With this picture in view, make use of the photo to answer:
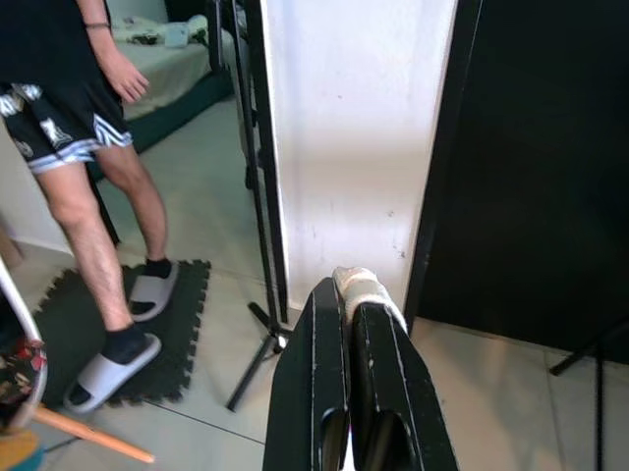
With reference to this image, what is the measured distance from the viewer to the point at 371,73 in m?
0.731

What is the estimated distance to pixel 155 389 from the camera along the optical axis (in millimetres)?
1009

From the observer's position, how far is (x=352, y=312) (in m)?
0.088

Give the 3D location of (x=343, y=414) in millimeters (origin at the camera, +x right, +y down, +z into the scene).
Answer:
(5, 30, 65)

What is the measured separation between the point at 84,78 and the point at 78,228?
35.3 centimetres

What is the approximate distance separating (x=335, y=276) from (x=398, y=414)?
4.5 centimetres

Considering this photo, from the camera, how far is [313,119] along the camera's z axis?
2.686ft

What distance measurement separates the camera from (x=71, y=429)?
0.748m

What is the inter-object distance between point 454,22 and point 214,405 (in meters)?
0.992

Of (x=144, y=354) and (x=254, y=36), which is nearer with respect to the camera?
(x=254, y=36)

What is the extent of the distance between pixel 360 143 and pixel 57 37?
0.673 metres

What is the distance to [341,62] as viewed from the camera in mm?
737

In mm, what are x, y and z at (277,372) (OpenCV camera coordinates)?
(-8, 28, 79)

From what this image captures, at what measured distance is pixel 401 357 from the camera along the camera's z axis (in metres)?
0.075

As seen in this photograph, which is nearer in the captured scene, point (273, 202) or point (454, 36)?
point (454, 36)

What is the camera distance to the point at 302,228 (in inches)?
38.85
